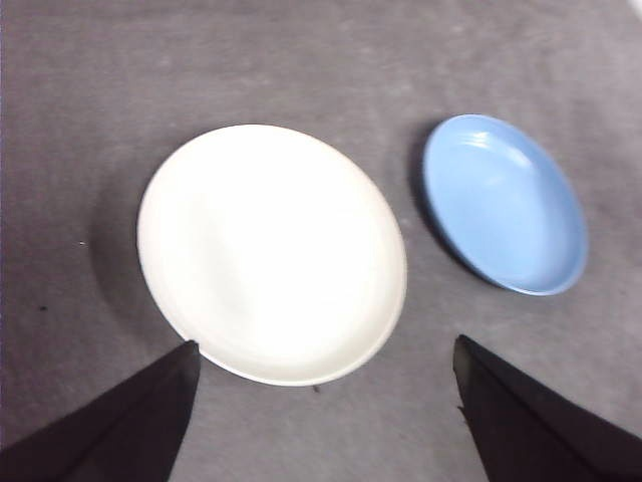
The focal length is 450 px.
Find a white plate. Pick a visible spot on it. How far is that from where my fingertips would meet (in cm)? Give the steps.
Where the fingertips would meet: pixel (332, 351), depth ≈ 12.3 cm
White plate: pixel (271, 250), depth ≈ 34.9 cm
Ahead = object depth - fingertip depth = 34.9 - 12.3 = 22.6 cm
Right of the fingertips ≈ -4.5 cm
Down from the fingertips ≈ -2.3 cm
Total distance = √(ahead² + right² + down²) = √(22.6² + (-4.5)² + (-2.3)²) = 23.2 cm
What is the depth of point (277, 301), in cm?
33.4
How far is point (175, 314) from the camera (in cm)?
28.6
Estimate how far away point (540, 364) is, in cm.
42.5
